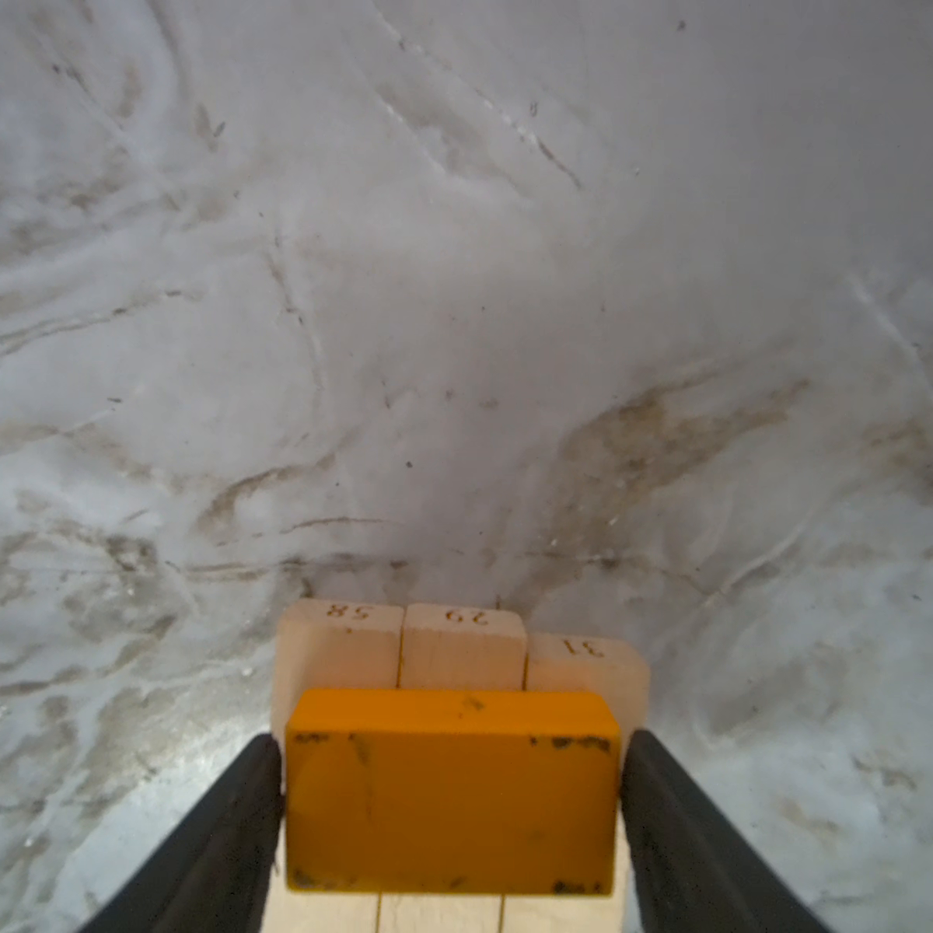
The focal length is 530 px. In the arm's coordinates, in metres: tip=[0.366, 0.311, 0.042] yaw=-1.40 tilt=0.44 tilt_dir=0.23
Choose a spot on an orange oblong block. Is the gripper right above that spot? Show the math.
Orange oblong block: at (452, 791)
Spot straight below the gripper: (447, 766)
Error right in the picture ≈ 0.001 m
Error up in the picture ≈ -0.001 m
Picture right, in the arm's axes = (cos(yaw), sin(yaw)) = (cos(-1.40), sin(-1.40)) = (0.170, -0.985)
Picture up, in the arm's axes = (-sin(yaw), cos(yaw)) = (0.985, 0.170)
Move = error right * picture right + error up * picture up = 0.001 * (0.170, -0.985) + (-0.001) * (0.985, 0.170) = (-0.001, -0.001) m
Goal = tip + move = (0.366, 0.311) + (-0.001, -0.001) = (0.365, 0.310) m
Distance to move = sqrt((-0.001)^2 + (-0.001)^2) = 0.001 m
Lined up (within 0.02 m)? 0.001 < 0.02, so yes
